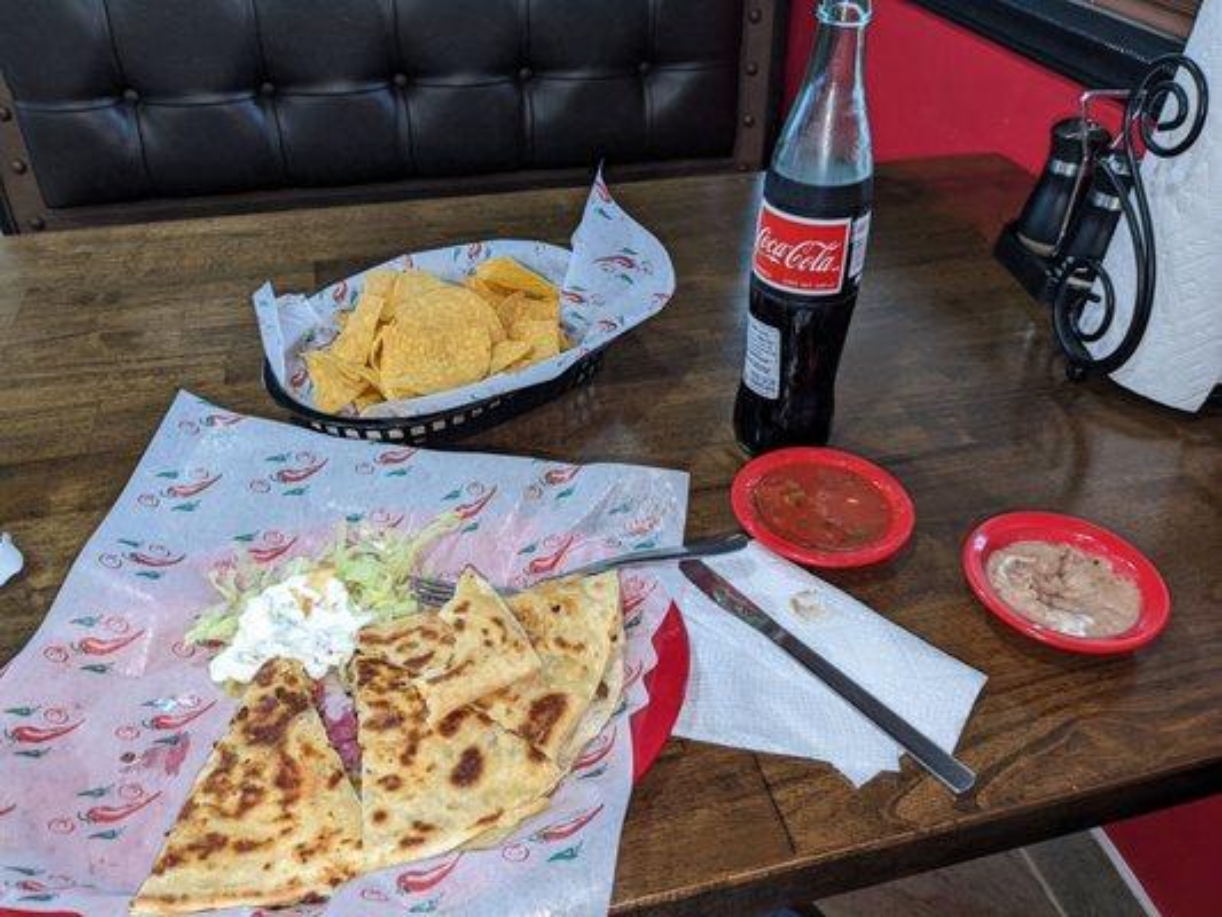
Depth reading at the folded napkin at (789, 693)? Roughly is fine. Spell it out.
Twenty-four inches.
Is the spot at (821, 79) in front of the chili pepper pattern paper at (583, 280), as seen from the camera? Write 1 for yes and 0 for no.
1
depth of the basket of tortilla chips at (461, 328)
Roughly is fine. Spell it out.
Thirty inches.
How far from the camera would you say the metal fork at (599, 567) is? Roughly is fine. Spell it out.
Twenty-six inches.
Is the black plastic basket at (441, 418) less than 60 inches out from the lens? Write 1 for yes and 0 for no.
1
